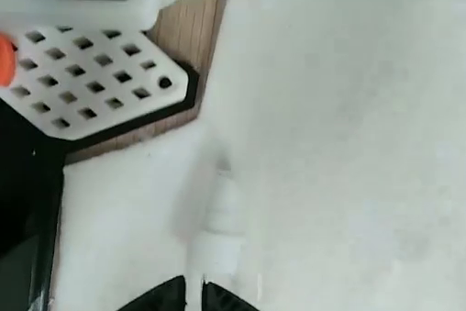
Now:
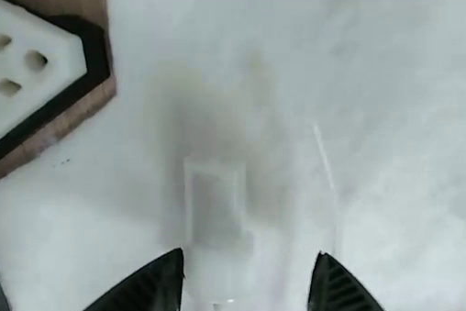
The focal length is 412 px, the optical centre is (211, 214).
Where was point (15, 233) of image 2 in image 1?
[85, 202]
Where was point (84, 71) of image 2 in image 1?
[183, 99]
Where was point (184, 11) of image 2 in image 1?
[264, 79]
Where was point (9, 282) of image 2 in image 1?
[65, 240]
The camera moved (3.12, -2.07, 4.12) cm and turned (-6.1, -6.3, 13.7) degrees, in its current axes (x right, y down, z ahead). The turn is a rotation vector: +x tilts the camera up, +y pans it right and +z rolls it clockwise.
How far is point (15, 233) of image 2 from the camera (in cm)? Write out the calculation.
In image 1: (85, 202)
Lens distortion: small
Corrected for the turn = (85, 202) rotated by (6.1, 6.3, -13.7) degrees = (128, 183)
Parallax in x = 128 - 15 = 113 px
Pixels from centre = 128 - 211 = -83 px
Depth = (focal length * move right - pixels from centre * move ahead) / parallax = (412 * 3.12 - (-83) * 4.12) / 113 = (1285.44 - (-341.96)) / 113 = 1627.4 / 113 = 14.4 cm
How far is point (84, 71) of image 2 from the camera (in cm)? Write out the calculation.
In image 1: (183, 99)
Lens distortion: small
Corrected for the turn = (183, 99) rotated by (6.1, 6.3, -13.7) degrees = (195, 56)
Parallax in x = 195 - 84 = 111 px
Pixels from centre = 195 - 211 = -16 px
Depth = (focal length * move right - pixels from centre * move ahead) / parallax = (412 * 3.12 - (-16) * 4.12) / 111 = (1285.44 - (-65.92)) / 111 = 1351.36 / 111 = 12.2 cm
